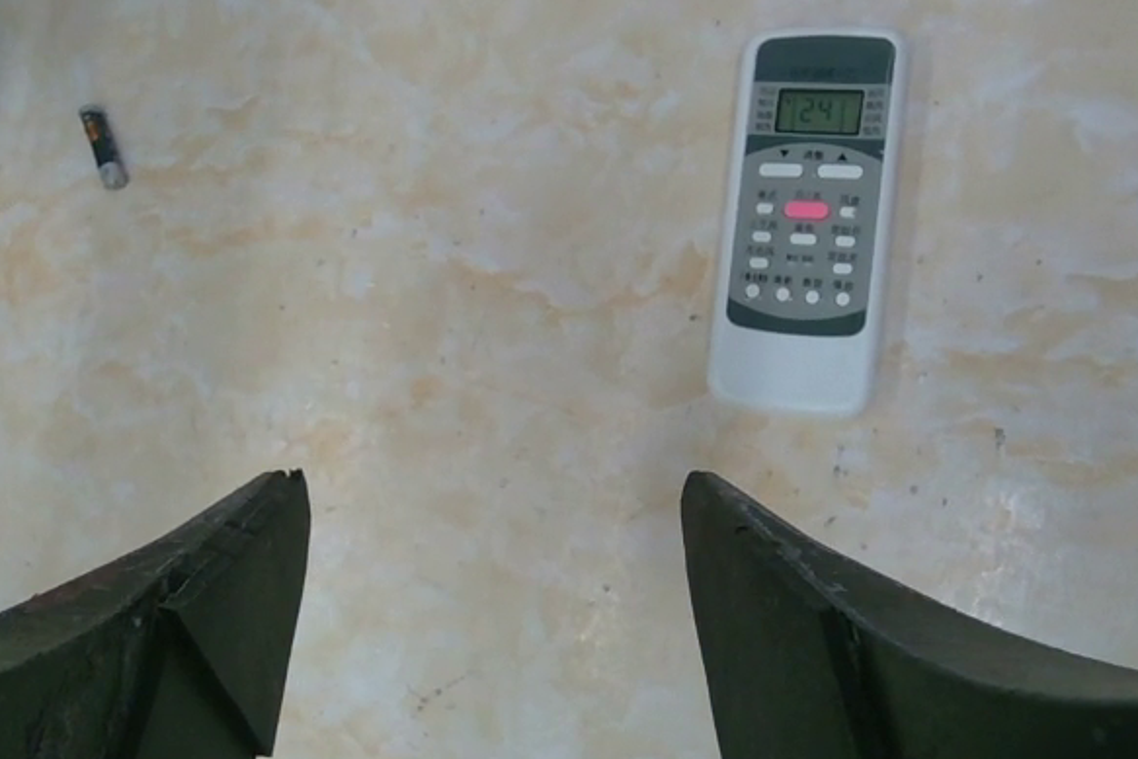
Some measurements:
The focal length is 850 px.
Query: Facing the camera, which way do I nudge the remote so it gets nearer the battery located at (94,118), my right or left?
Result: right
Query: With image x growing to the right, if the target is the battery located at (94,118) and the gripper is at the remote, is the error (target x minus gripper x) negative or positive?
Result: negative
